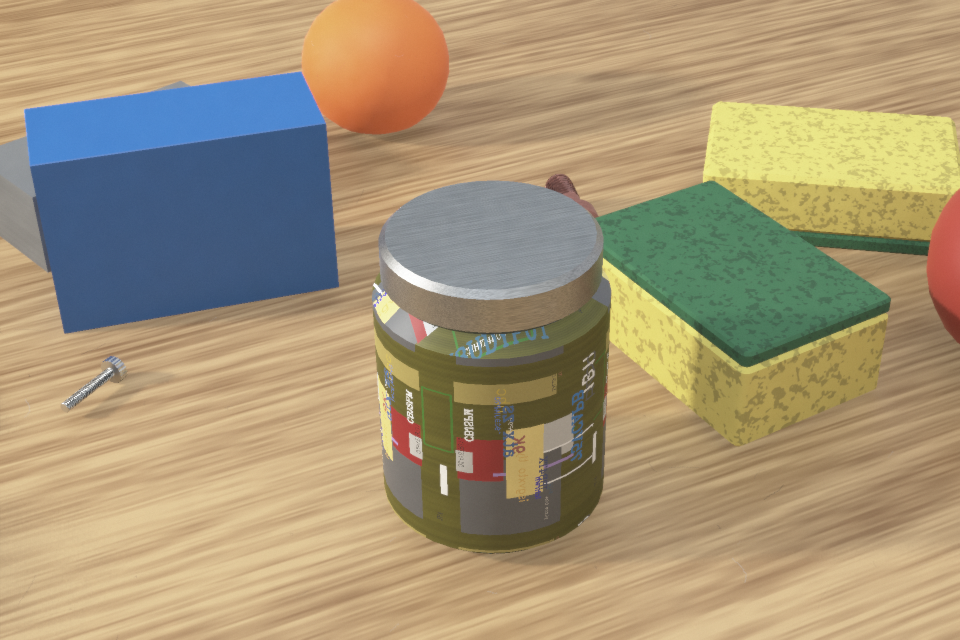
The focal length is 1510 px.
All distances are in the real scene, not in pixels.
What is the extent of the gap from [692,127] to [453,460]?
1.032 ft

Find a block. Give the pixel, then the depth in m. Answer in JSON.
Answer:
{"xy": [183, 199], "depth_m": 0.560}

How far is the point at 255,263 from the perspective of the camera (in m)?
0.58

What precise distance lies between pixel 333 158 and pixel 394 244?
0.862 ft

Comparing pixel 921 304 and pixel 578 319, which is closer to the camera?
pixel 578 319

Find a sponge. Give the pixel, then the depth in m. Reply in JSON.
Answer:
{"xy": [838, 172], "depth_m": 0.608}

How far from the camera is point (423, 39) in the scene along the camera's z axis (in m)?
0.68

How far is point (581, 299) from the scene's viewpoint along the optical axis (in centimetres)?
43.1

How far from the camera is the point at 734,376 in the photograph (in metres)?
0.50

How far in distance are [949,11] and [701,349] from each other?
0.40m

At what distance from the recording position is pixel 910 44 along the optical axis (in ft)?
2.58

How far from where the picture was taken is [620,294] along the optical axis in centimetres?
54.7

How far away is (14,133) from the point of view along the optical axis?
28.21 inches

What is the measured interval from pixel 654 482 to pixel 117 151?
22.4cm

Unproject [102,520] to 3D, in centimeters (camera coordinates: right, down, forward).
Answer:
(-12.2, 6.5, 48.9)

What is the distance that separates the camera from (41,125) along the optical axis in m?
0.56

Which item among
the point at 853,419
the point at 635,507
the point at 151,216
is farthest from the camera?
the point at 151,216

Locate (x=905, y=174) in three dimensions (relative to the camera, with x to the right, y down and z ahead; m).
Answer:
(0.170, -0.058, 0.606)

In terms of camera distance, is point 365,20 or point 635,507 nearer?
point 635,507
